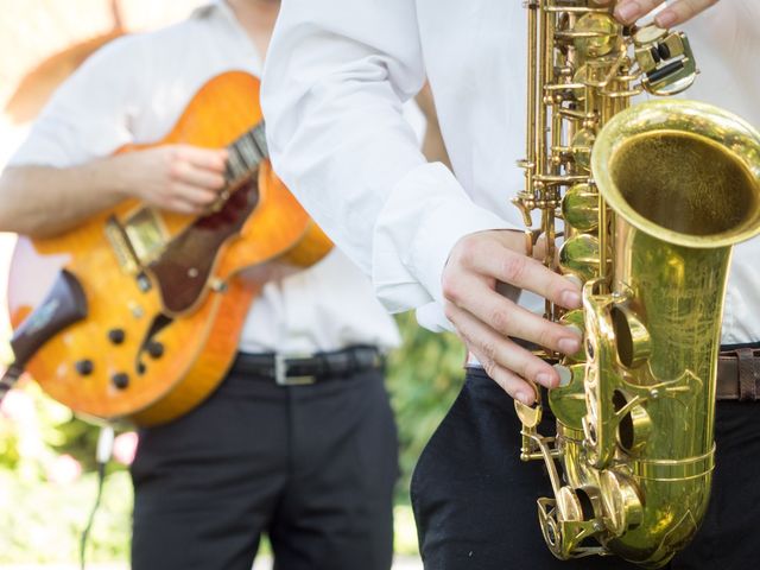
nearer the camera, the spot at pixel (397, 284) or the guitar body at (163, 280) ... spot at pixel (397, 284)
nearer the camera, the spot at pixel (690, 169) or the spot at pixel (191, 461) ... spot at pixel (690, 169)
distance from camera to the spot at pixel (48, 67) (cm) ... 290
true distance the guitar body at (163, 280) to the spot at pixel (397, 284) (cm) ... 75
distance between the spot at pixel (191, 461) and the spot at pixel (690, 169) (cm) ... 90
